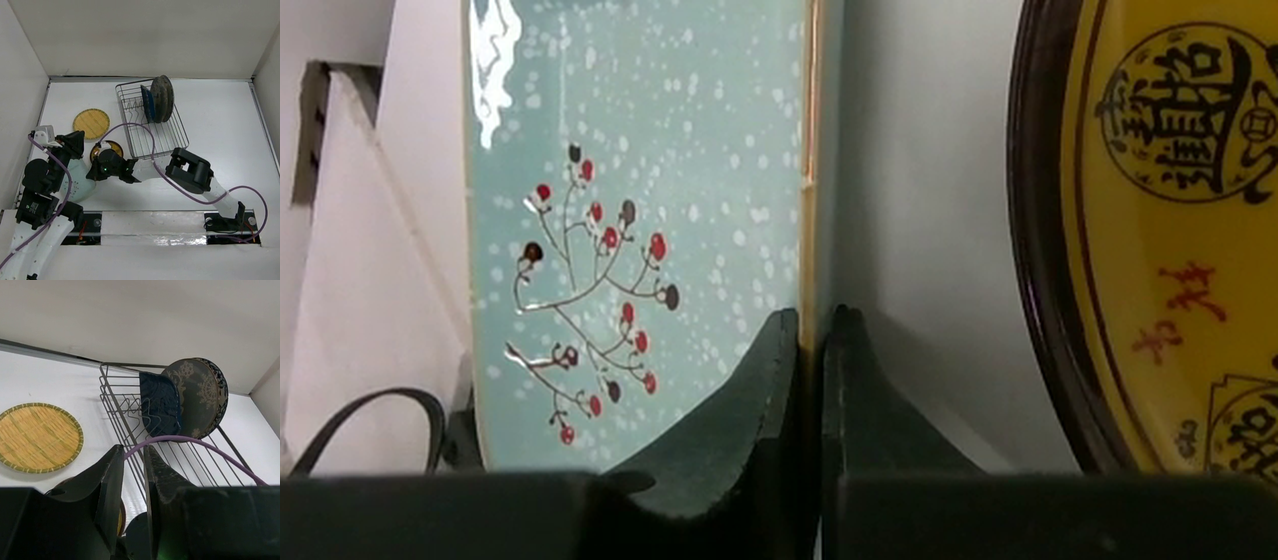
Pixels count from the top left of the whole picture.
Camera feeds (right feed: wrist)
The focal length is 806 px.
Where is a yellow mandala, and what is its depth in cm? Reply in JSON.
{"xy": [1273, 138], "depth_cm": 9.4}
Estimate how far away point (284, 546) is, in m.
0.032
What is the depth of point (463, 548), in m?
0.032
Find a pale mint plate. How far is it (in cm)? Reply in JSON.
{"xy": [644, 96], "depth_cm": 17.8}
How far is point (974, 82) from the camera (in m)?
0.127
